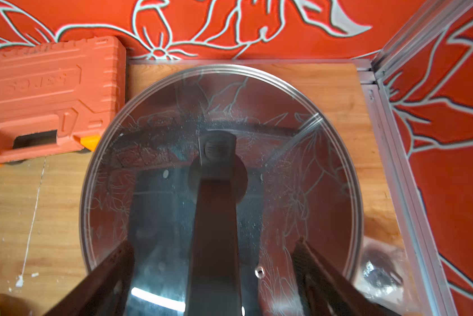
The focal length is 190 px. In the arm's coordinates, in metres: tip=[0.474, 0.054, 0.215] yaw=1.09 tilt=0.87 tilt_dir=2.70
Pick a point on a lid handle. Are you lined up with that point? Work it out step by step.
Lid handle: at (213, 212)
Spot straight below the gripper: (217, 245)
Offset right in the picture ≈ -0.004 m
Offset up in the picture ≈ 0.021 m
Picture right, in the arm's axes = (cos(yaw), sin(yaw)) = (cos(1.09), sin(1.09)) = (0.462, 0.887)
Picture up, in the arm's axes = (-sin(yaw), cos(yaw)) = (-0.887, 0.462)
Move = offset right × picture right + offset up × picture up = -0.004 × (0.462, 0.887) + 0.021 × (-0.887, 0.462) = (-0.020, 0.006) m
New position = tip + move = (0.474, 0.054) + (-0.020, 0.006) = (0.454, 0.060) m
Length of the move = √((-0.020)² + 0.006²) = 0.021 m
Lined up (within 0.02 m)? 0.021 ≥ 0.02, so no
